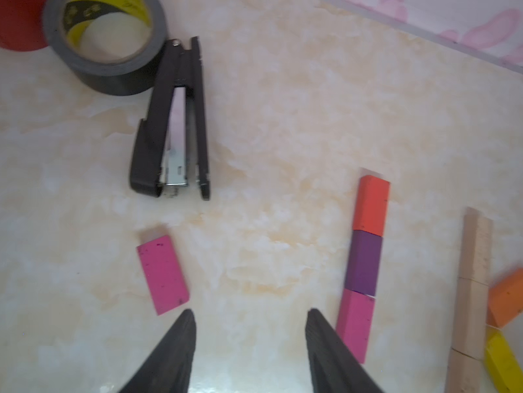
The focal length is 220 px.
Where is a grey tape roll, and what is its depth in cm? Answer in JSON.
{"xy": [107, 45], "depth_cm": 23.4}
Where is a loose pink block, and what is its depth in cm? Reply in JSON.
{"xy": [162, 274], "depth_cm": 19.8}
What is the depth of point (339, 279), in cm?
24.2
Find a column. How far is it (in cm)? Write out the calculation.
Pixel: (365, 262)
Endpoints: (347, 266), (378, 271)
Span in pixels = √((378 − 347)² + (271 − 266)²) = 31 px
True span ≈ 3.4 cm
Depth = focal length × true span ÷ span in pixels = 220 × 3.4 ÷ 31 = 24.1 cm
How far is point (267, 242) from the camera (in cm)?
23.3
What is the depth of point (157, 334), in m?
0.20
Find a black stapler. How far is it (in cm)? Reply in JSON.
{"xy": [175, 122], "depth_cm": 21.1}
